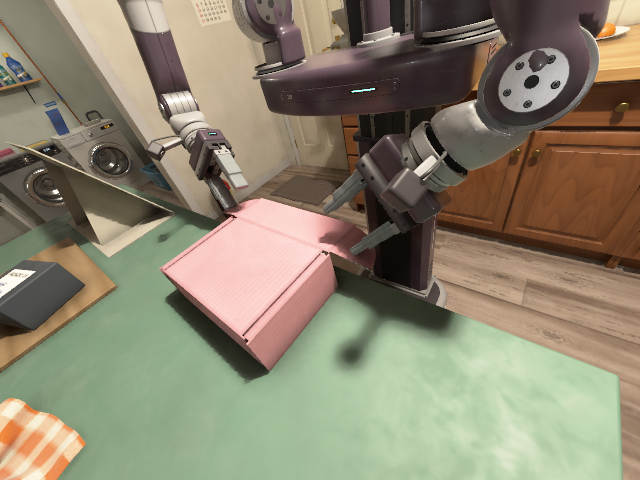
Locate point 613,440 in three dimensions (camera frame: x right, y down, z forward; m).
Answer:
(0.254, 0.173, 0.220)

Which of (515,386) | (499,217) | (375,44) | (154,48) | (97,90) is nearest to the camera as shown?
(515,386)

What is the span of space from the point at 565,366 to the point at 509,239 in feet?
4.822

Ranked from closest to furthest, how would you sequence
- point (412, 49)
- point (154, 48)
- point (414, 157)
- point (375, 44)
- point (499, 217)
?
point (414, 157) < point (412, 49) < point (154, 48) < point (375, 44) < point (499, 217)

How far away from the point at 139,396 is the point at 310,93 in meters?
0.550

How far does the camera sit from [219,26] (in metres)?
2.034

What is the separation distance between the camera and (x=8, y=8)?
2740 millimetres

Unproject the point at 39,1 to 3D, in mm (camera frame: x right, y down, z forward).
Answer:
(-3181, -2705, 2885)

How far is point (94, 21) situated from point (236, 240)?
204.7 centimetres

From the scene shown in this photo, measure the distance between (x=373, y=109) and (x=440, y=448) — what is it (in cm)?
46.0

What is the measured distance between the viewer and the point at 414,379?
0.945 feet

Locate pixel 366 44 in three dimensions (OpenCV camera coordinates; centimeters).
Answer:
(9.5, -39.9, 51.9)

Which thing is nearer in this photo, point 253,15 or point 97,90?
point 253,15

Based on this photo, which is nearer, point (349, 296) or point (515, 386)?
point (515, 386)

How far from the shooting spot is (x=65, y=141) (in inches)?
113.45

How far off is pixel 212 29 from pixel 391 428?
2.699 metres

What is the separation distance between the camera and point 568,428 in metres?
0.231

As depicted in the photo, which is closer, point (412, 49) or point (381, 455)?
point (381, 455)

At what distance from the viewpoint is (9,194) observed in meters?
3.074

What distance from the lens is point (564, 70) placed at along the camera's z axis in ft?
0.525

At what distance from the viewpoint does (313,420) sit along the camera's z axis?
280 millimetres

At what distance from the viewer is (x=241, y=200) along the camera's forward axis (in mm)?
2606

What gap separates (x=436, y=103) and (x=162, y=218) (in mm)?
731
